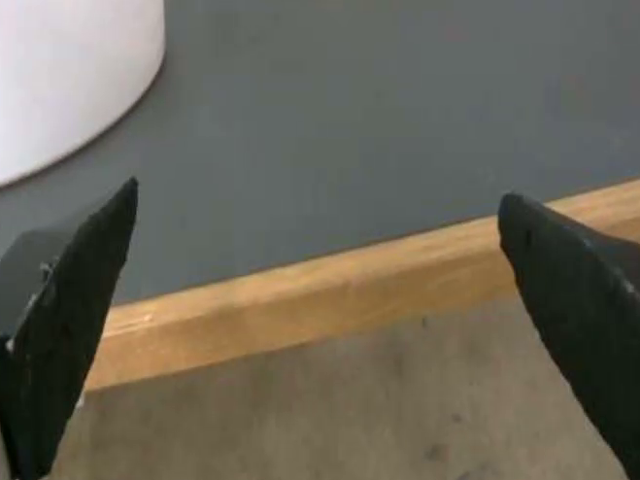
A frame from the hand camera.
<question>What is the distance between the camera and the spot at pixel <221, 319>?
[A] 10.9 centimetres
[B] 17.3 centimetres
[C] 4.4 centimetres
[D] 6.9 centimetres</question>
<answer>[B] 17.3 centimetres</answer>
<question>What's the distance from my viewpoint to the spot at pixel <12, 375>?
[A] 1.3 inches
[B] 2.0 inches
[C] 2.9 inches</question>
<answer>[C] 2.9 inches</answer>
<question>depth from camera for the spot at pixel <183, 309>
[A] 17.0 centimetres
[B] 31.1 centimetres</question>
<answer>[A] 17.0 centimetres</answer>
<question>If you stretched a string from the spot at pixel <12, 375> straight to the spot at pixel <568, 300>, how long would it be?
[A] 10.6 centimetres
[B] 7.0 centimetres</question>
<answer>[A] 10.6 centimetres</answer>
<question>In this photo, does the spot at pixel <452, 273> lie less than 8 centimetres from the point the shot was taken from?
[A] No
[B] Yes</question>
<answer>[A] No</answer>
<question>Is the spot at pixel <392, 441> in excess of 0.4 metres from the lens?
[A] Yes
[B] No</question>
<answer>[A] Yes</answer>
